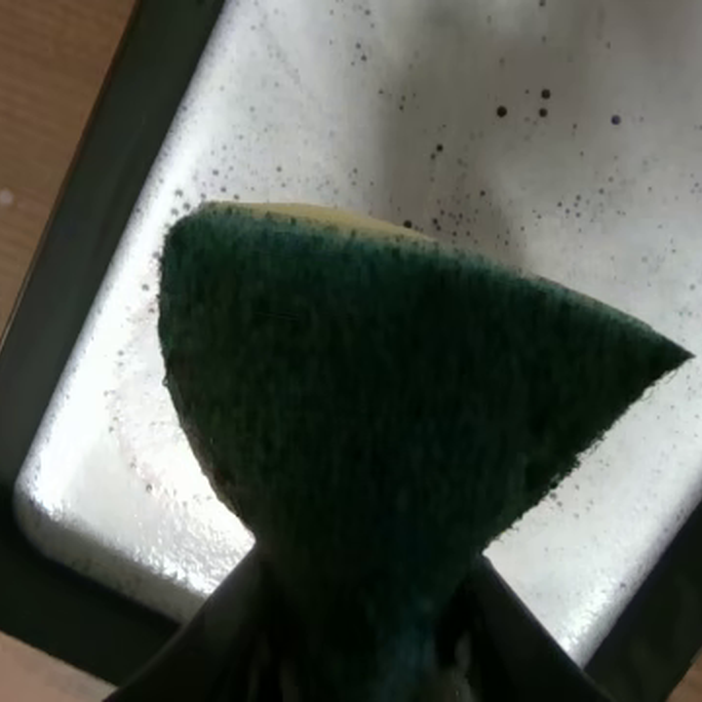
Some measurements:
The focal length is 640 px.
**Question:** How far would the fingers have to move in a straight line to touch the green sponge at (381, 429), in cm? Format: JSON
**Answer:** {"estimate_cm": 3.6}

